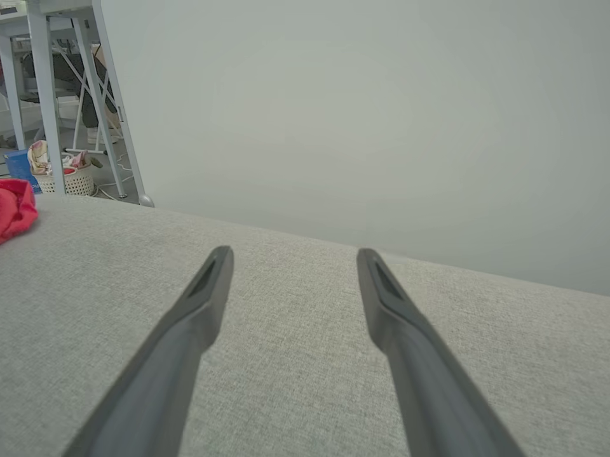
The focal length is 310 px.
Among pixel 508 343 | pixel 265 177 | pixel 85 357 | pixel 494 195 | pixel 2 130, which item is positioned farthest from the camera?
pixel 2 130

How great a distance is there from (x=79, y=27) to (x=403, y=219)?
1388 millimetres

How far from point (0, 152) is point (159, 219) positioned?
2.77 meters

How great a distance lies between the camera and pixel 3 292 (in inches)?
9.48

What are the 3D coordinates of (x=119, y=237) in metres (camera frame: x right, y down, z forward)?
(-0.204, 0.010, 0.328)

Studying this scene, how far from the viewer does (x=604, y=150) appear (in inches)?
14.75

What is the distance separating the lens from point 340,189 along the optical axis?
0.53 meters

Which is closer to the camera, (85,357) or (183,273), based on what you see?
(85,357)

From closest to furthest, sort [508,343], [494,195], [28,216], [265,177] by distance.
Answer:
[508,343]
[28,216]
[494,195]
[265,177]

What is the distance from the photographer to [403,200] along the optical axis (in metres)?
0.50

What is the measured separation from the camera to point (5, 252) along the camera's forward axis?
29.8cm

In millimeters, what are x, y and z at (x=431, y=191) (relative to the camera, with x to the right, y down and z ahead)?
(186, -55, 474)

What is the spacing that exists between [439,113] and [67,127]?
10.067 ft

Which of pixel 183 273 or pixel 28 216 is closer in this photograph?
pixel 183 273

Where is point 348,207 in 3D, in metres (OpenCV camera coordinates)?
(0.073, -0.035, 0.539)

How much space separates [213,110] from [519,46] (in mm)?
461

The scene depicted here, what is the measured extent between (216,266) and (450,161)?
0.43 meters

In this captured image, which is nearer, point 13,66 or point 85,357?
point 85,357

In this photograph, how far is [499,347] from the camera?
0.21 meters

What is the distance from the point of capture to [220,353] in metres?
0.20

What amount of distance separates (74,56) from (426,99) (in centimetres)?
246.9

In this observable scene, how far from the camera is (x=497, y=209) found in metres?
0.45

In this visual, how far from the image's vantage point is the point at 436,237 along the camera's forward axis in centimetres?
50.1
